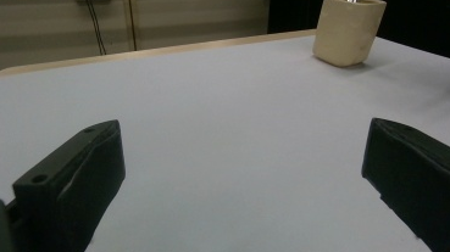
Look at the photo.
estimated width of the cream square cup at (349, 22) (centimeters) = 9.6
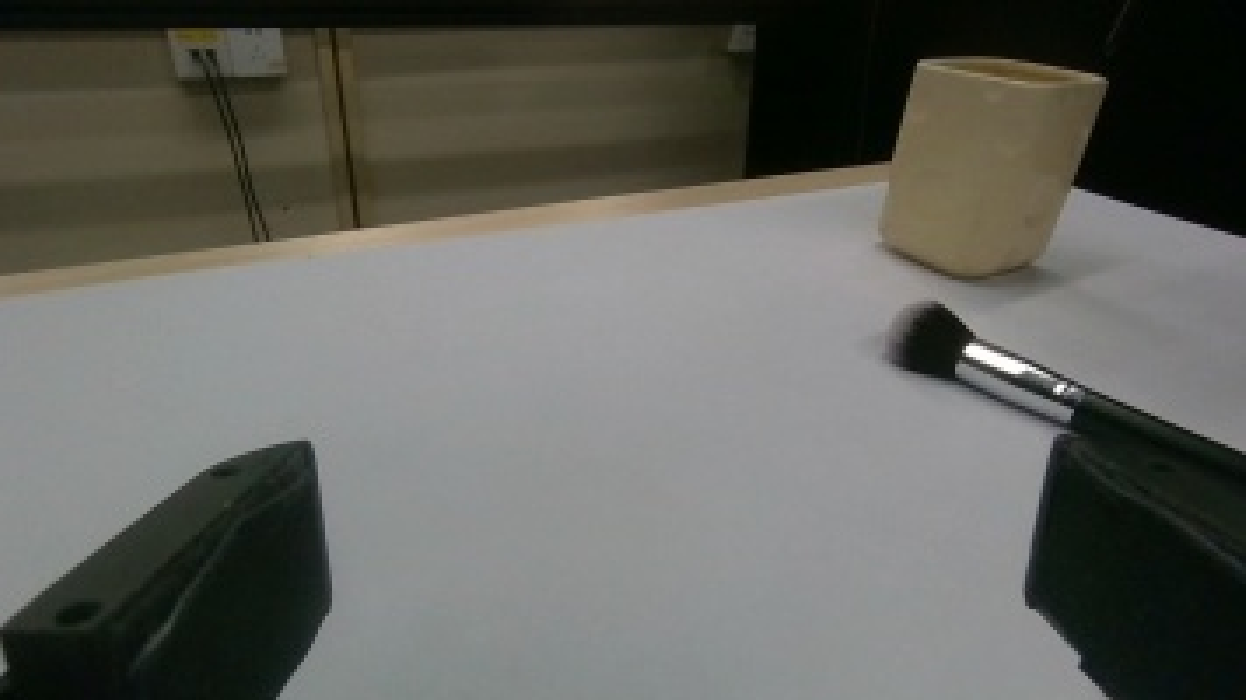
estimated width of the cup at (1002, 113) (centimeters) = 9.8
